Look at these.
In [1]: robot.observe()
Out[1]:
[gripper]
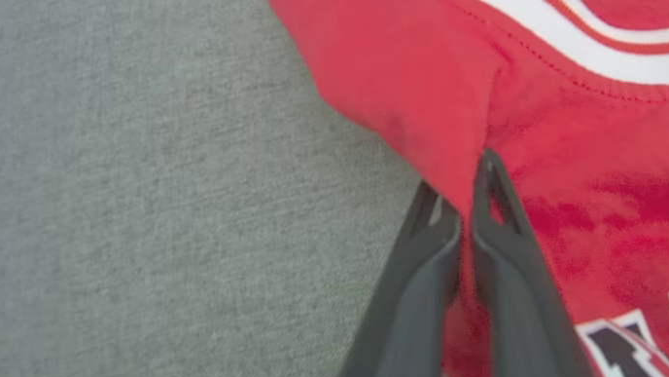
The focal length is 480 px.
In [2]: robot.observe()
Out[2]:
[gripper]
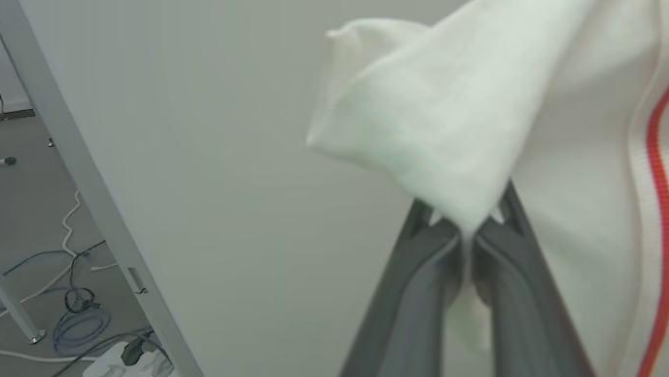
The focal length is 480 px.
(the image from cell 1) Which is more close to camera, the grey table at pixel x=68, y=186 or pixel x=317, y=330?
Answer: Pixel x=317, y=330
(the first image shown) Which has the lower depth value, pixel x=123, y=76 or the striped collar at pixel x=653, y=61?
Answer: The striped collar at pixel x=653, y=61
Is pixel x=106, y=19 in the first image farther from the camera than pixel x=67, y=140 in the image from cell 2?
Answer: Nope
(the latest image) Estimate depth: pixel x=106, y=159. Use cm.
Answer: 46.2 cm
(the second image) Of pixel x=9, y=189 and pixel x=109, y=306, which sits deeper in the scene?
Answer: Pixel x=9, y=189
